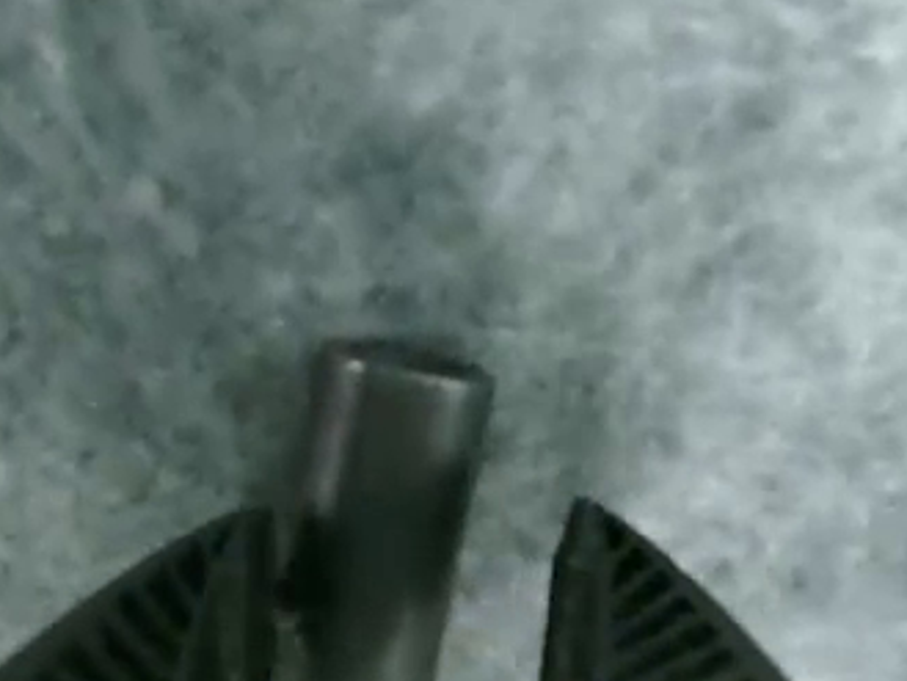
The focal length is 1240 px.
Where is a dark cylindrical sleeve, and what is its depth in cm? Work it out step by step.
Position in the image: (387, 481)
Edge pixels: (288, 510), (457, 545)
Size in pixels = √((457 − 288)² + (545 − 510)²) = 173 px
Actual size ≈ 1.7 cm
Depth = focal length × actual size ÷ size in pixels = 1240 × 1.7 ÷ 173 = 12.2 cm
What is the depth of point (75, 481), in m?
0.136
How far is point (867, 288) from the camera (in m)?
0.119
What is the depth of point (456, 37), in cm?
12.4
